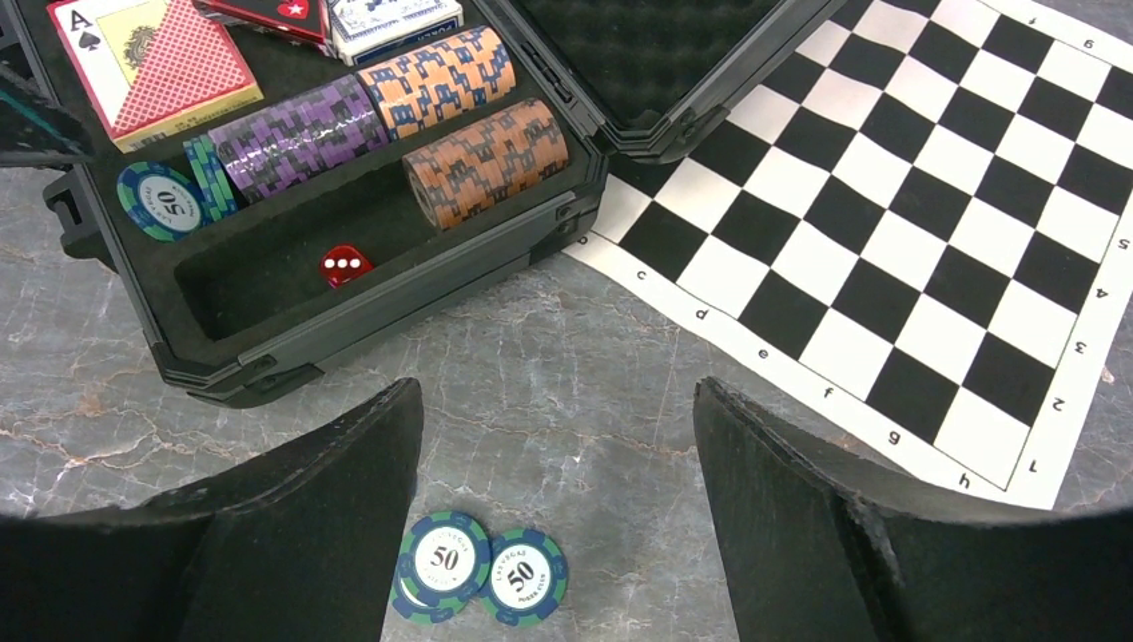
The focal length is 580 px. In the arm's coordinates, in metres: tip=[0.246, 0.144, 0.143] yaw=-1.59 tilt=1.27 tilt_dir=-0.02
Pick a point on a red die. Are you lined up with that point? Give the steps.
Red die: at (344, 266)
Spot straight below the gripper: (556, 464)
Error right in the picture ≈ -0.091 m
Error up in the picture ≈ 0.074 m
Picture right, in the arm's axes = (cos(yaw), sin(yaw)) = (cos(-1.59), sin(-1.59)) = (-0.019, -1.000)
Picture up, in the arm's axes = (-sin(yaw), cos(yaw)) = (1.000, -0.019)
Move = error right × picture right + error up × picture up = -0.091 × (-0.019, -1.000) + 0.074 × (1.000, -0.019) = (0.076, 0.090) m
Goal = tip + move = (0.246, 0.144) + (0.076, 0.090) = (0.322, 0.234) m
Distance to move = √(0.076² + 0.090²) = 0.118 m
Lined up (within 0.02 m)? 0.118 ≥ 0.02, so no
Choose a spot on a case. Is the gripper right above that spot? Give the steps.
Case: at (639, 67)
Spot straight below the gripper: (556, 464)
Error right in the picture ≈ 0.039 m
Error up in the picture ≈ 0.186 m
Picture right, in the arm's axes = (cos(yaw), sin(yaw)) = (cos(-1.59), sin(-1.59)) = (-0.019, -1.000)
Picture up, in the arm's axes = (-sin(yaw), cos(yaw)) = (1.000, -0.019)
Move = error right × picture right + error up × picture up = 0.039 × (-0.019, -1.000) + 0.186 × (1.000, -0.019) = (0.185, -0.043) m
Goal = tip + move = (0.246, 0.144) + (0.185, -0.043) = (0.431, 0.101) m
Distance to move = √(0.185² + (-0.043)²) = 0.190 m
Lined up (within 0.02 m)? 0.190 ≥ 0.02, so no
